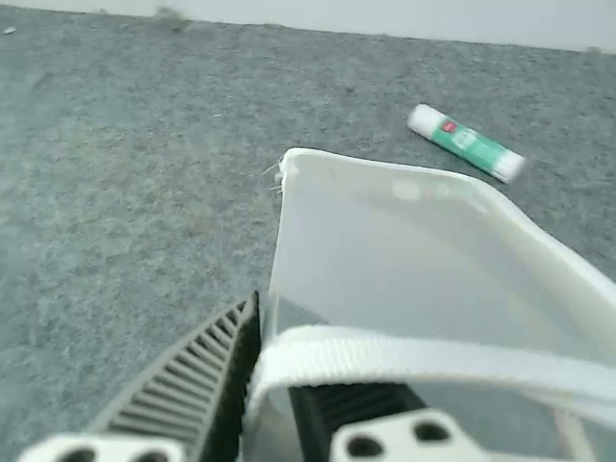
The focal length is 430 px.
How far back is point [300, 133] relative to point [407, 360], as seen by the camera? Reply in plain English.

24.3 cm farther.

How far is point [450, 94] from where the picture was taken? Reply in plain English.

Approximately 33.9 cm.

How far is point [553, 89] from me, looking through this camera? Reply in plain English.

The depth is 33.4 cm.

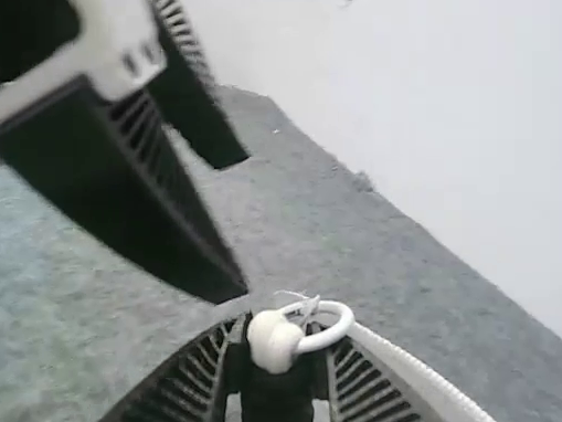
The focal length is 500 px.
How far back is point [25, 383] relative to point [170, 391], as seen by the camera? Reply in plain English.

20.7 cm farther.

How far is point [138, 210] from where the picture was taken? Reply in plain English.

Approximately 10.1 cm.

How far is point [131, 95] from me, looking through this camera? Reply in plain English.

The depth is 9.9 cm.

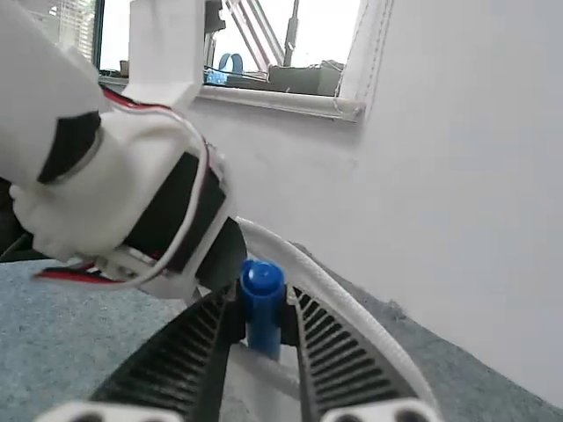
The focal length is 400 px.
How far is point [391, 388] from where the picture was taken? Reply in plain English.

Approximately 8.2 cm.

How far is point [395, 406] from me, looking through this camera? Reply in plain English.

The depth is 7.3 cm.

